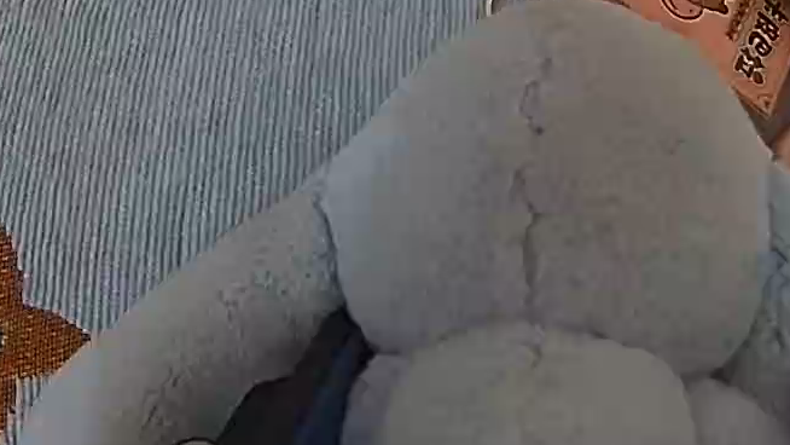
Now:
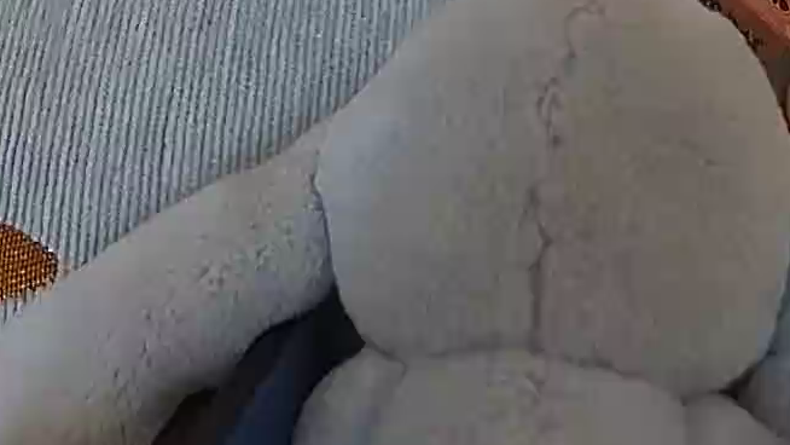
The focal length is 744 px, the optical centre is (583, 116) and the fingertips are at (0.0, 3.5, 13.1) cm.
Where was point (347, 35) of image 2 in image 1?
[343, 130]
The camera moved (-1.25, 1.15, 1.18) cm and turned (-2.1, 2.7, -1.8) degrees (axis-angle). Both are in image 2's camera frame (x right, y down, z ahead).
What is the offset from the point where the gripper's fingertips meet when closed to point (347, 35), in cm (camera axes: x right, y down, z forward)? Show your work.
Match in image 1: (343, 130)
Lens distortion: small
Without the rotation = (343, 130) rotated by (2.1, -2.7, 1.8) degrees = (304, 95)
Parallax in y = 95 − 35 = 60 px
Pixels from centre = 95 − 116 = -21 px
Depth = (focal length × move down − pixels from centre × move ahead) / parallax = (744 × 1.15 − (-21) × 1.18) / 60 = (855.6 − (-24.78)) / 60 = 880.38 / 60 = 14.7 cm
Right of the camera ≈ -4.9 cm
Down from the camera ≈ -1.7 cm
From the fingertips = (right, down, depth) − fingertips = (-4.9, -1.7, 14.7) − (0.0, 3.5, 13.1) = (-4.9, -5.2, 1.6) cm
Between the fingers? no
